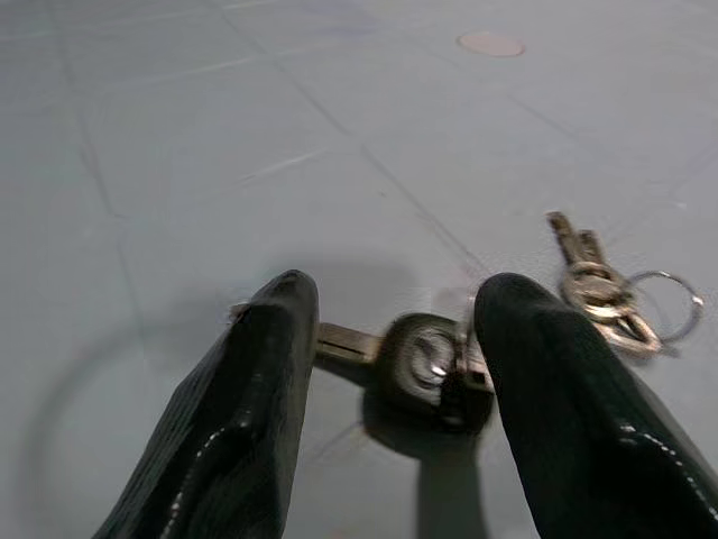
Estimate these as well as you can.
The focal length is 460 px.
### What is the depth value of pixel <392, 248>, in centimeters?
15.2 cm

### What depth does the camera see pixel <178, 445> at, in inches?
2.3 in

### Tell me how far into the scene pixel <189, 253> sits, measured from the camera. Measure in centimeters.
14.3 cm

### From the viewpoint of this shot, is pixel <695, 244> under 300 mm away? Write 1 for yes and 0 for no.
1

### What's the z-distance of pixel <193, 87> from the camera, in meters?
0.223 m

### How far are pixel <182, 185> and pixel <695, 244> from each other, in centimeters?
18.9 cm

